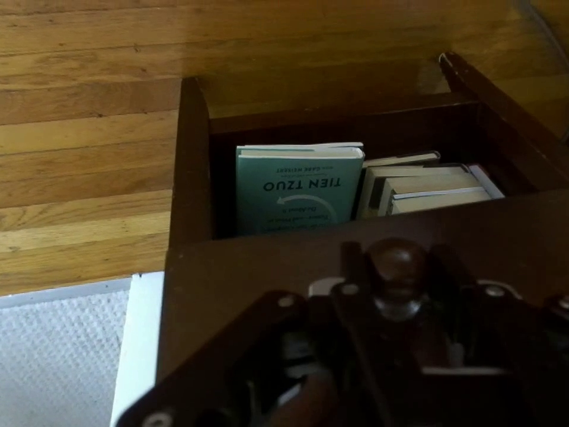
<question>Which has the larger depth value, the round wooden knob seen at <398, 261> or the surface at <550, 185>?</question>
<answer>the surface at <550, 185></answer>
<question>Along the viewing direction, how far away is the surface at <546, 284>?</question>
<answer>17.4 centimeters</answer>
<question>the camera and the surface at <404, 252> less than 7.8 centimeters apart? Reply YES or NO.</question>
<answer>NO</answer>
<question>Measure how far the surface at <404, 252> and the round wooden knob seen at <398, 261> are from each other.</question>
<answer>0.5 centimeters</answer>
